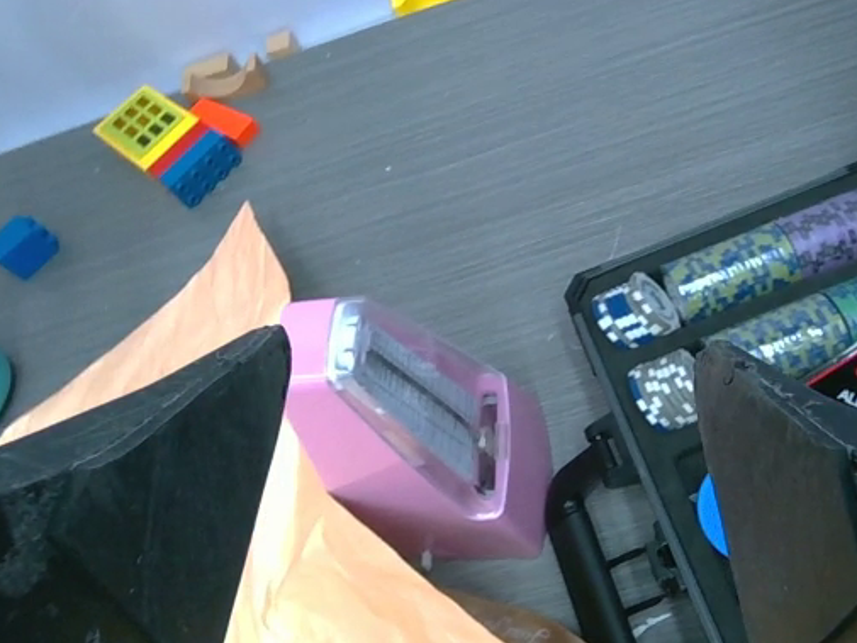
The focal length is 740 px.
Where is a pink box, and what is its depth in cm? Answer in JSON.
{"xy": [414, 421], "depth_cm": 31.1}
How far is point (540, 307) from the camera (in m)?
0.494
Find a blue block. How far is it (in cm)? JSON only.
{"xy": [19, 245], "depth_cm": 61.8}
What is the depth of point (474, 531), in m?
0.379
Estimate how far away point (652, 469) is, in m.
0.371
